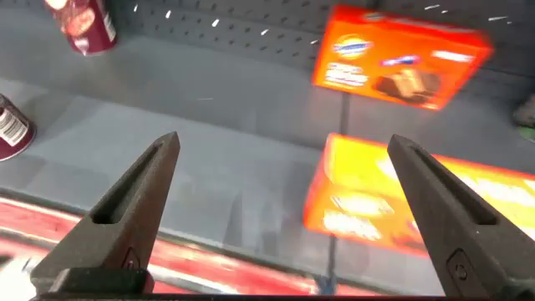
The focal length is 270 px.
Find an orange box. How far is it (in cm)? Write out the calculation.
Pixel: (398, 58)
Endpoints: (322, 43), (472, 73)
Size in pixels = √((472 − 322)² + (73 − 43)²) = 153 px
Physical size ≈ 19.4 cm
Depth = focal length × physical size ÷ size in pixels = 270 × 19.4 ÷ 153 = 34.2 cm
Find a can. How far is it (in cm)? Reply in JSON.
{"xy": [82, 17], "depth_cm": 37.1}
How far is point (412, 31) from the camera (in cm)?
32.9
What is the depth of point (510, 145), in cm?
36.7
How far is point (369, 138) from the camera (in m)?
0.36
